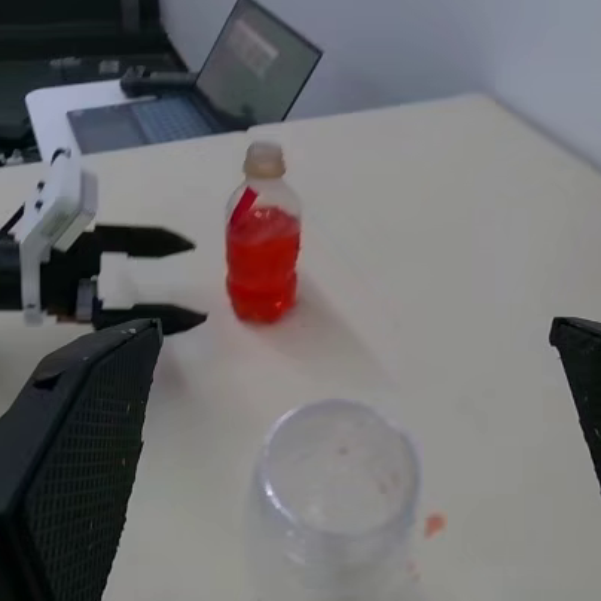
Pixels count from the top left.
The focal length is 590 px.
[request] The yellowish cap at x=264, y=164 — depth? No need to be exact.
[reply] The depth is 42 centimetres.
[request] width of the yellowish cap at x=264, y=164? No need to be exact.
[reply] 3 centimetres, roughly.
